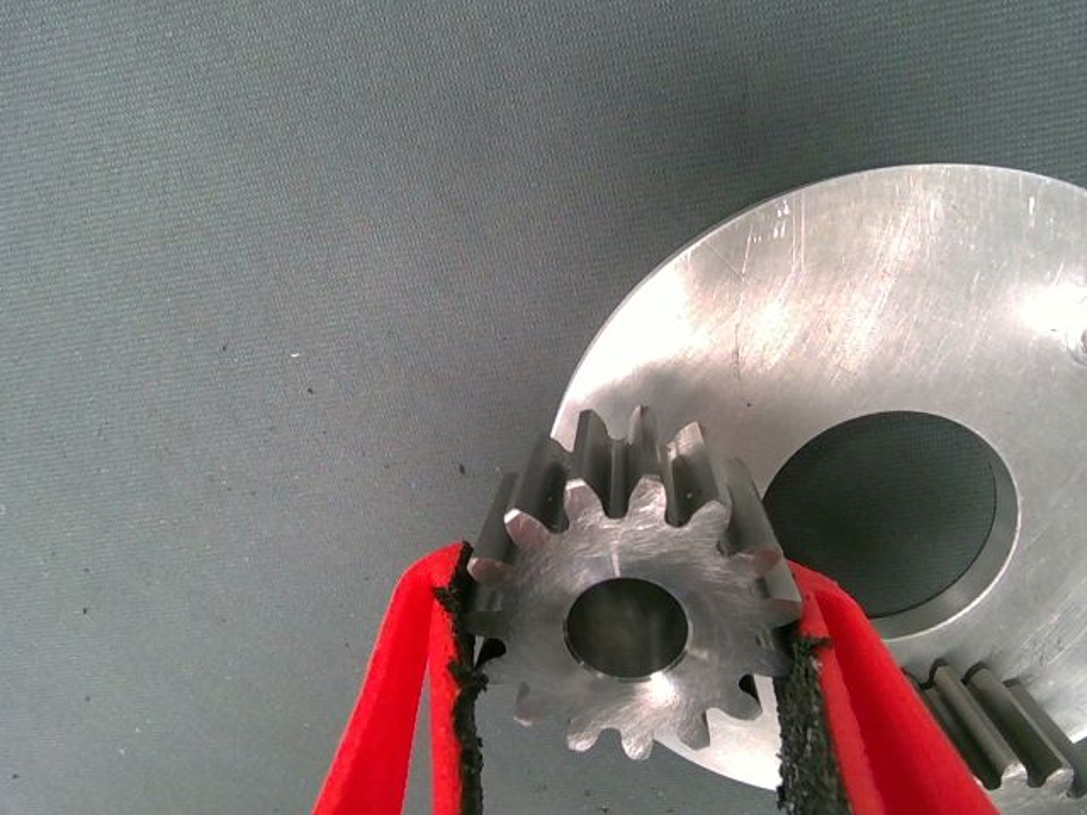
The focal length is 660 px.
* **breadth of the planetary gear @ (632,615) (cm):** 4
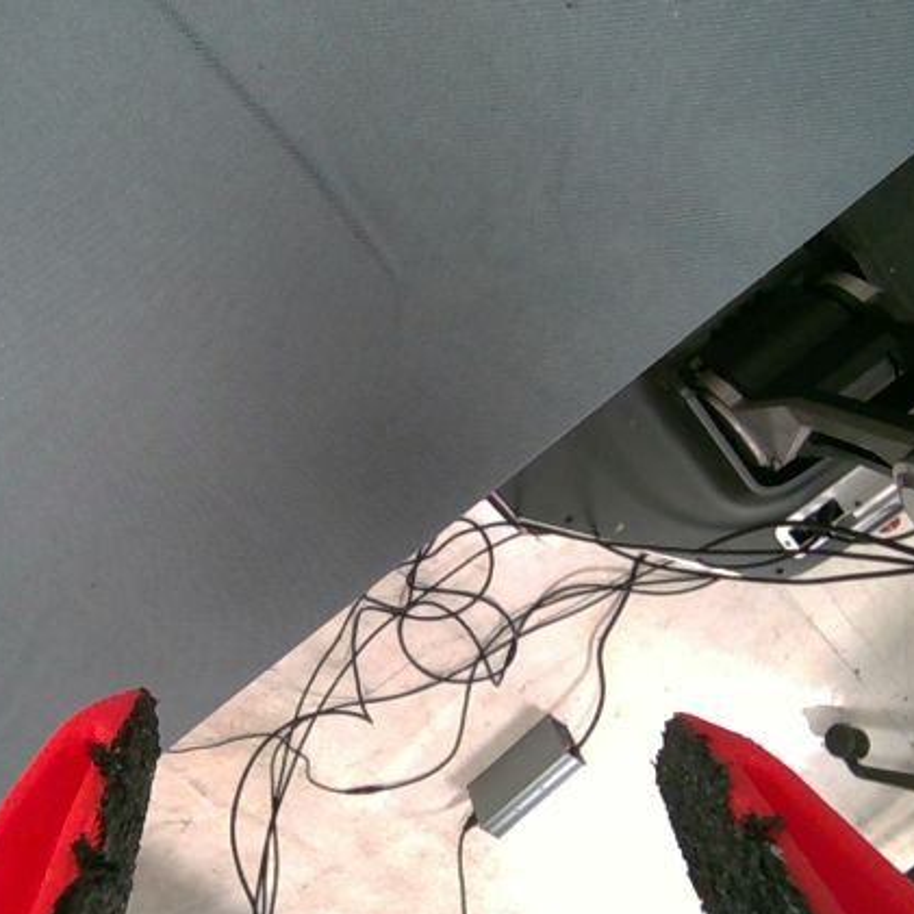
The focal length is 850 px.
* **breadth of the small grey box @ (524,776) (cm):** 10
